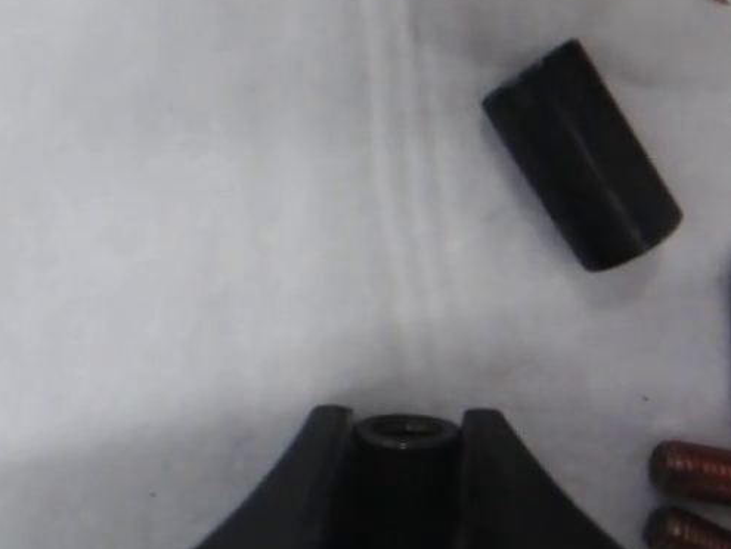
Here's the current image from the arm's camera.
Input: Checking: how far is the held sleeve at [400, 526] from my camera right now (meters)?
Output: roughly 0.104 meters
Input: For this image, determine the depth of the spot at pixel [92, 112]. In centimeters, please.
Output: roughly 11.5 centimeters
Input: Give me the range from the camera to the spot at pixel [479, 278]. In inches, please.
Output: roughly 4.9 inches
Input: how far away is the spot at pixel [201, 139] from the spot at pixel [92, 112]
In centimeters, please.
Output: roughly 1.7 centimeters
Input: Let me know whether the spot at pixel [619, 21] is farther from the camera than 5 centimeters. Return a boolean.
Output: true
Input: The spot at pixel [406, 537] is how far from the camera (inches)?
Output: roughly 4.1 inches
